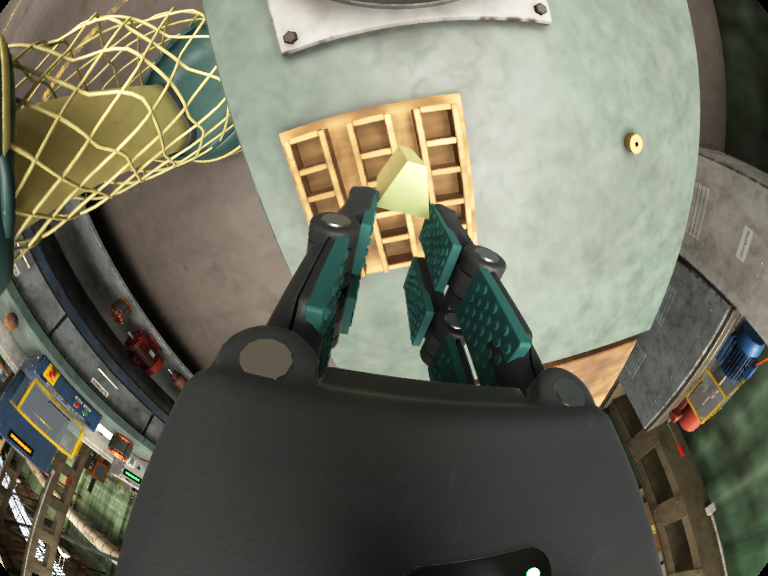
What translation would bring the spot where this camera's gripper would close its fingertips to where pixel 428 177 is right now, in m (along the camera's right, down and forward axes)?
(0.037, -0.089, 0.119)

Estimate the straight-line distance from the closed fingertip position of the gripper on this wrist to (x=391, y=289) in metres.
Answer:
0.229

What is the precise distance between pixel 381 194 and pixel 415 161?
2.2cm

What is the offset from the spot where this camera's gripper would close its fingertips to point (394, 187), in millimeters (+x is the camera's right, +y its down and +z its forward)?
(0, -31, -9)

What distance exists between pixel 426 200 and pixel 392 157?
0.059 metres

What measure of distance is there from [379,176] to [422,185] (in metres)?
0.058

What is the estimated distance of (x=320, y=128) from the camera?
238mm

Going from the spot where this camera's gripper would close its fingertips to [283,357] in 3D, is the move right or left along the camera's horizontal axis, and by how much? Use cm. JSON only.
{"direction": "left", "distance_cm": 1.9}

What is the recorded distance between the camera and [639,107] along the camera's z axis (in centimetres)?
19.8

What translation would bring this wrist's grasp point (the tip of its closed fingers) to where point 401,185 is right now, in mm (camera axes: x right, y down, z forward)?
(4, -32, -9)

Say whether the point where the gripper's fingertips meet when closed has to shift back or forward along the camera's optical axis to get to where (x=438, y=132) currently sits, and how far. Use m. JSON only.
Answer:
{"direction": "forward", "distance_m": 0.113}

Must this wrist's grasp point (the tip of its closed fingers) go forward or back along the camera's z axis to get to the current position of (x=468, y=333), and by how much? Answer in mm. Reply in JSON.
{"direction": "back", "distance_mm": 46}

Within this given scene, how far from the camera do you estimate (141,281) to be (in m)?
1.353

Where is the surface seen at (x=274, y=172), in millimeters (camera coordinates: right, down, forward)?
(-116, -122, 269)

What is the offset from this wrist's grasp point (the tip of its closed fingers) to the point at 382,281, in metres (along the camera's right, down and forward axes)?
(-0.006, 0.005, 0.221)

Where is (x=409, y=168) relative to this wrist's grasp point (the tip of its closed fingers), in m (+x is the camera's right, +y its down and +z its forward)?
(0.007, -0.038, -0.014)

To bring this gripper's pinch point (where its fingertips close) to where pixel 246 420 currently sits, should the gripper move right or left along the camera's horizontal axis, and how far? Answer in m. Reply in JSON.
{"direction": "left", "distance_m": 0.020}

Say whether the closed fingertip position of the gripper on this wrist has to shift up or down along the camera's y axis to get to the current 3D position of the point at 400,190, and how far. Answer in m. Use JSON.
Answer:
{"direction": "up", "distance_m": 0.030}

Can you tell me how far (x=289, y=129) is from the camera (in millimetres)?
244

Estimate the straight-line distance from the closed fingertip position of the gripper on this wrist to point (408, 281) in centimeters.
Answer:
2.5
